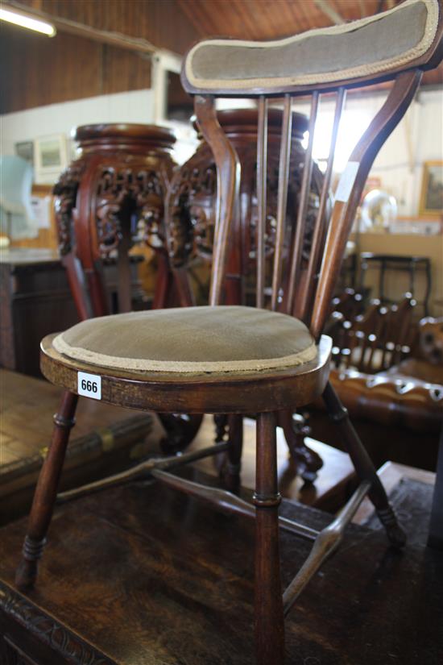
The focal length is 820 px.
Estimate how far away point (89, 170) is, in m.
1.844
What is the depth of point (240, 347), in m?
1.049
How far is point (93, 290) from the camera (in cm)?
196.2
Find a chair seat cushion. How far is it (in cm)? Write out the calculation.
Pixel: (191, 339)
Endpoints: (53, 342), (314, 342)
Apparent size = 314 - 53 = 261 px
Real size ≈ 34.3 cm
Depth = focal length × real size / apparent size = 820 × 34.3 / 261 = 107.8 cm
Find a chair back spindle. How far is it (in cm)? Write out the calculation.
Pixel: (282, 201)
Endpoints: (274, 309), (288, 96)
Apparent size = √((288 - 274)² + (309 - 96)²) = 213 px
Real size ≈ 34.7 cm
Depth = focal length × real size / apparent size = 820 × 34.7 / 213 = 133.6 cm
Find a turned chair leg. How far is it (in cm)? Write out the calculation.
Pixel: (46, 492)
Endpoints: (22, 588), (70, 392)
Apparent size = √((70 - 22)² + (588 - 392)²) = 202 px
Real size ≈ 30.1 cm
Depth = focal length × real size / apparent size = 820 × 30.1 / 202 = 122.2 cm
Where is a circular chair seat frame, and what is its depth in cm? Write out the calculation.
Pixel: (197, 384)
Endpoints: (43, 372), (323, 389)
Apparent size = √((323 - 43)² + (389 - 372)²) = 281 px
Real size ≈ 35.1 cm
Depth = focal length × real size / apparent size = 820 × 35.1 / 281 = 102.4 cm
